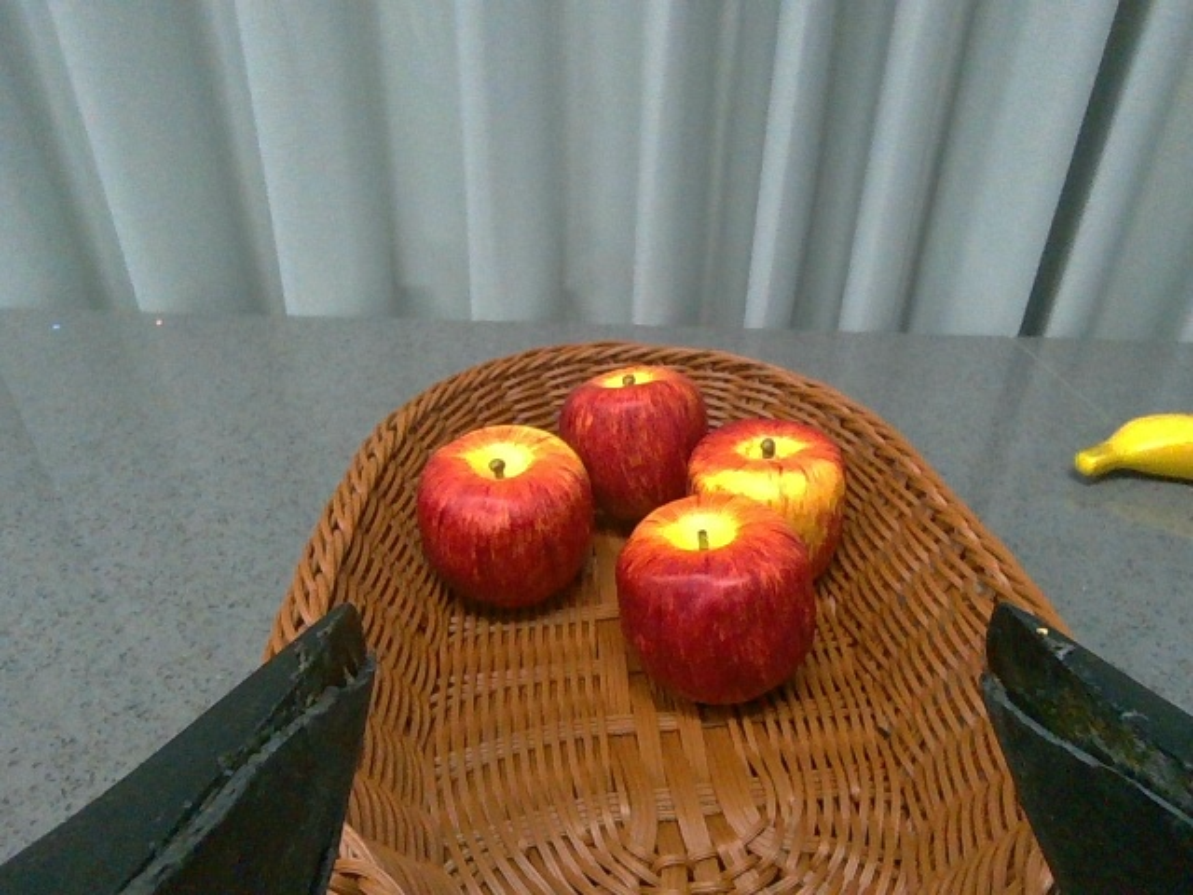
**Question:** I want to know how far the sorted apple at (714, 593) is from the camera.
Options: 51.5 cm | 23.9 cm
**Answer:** 23.9 cm

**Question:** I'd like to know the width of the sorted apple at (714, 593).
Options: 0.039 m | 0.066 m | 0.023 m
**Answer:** 0.066 m

